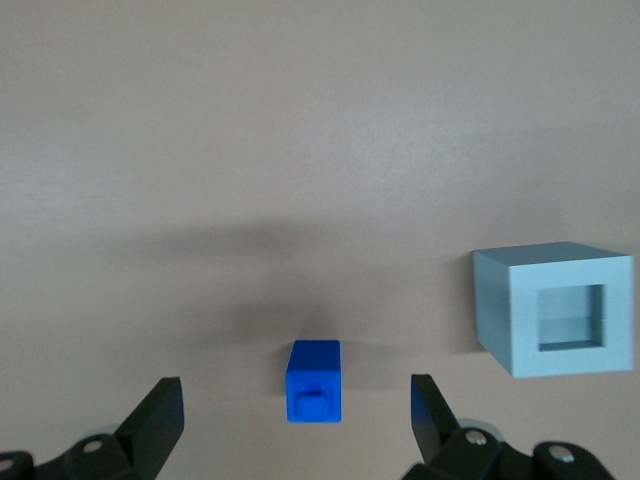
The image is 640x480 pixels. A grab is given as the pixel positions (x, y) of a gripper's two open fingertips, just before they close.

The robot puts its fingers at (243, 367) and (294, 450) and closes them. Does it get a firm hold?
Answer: No

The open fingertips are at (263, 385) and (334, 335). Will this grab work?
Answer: No

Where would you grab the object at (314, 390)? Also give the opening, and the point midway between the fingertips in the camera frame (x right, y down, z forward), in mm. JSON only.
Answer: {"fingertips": [[277, 382], [352, 381]], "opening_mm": 66, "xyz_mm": [-8, 123, 335]}

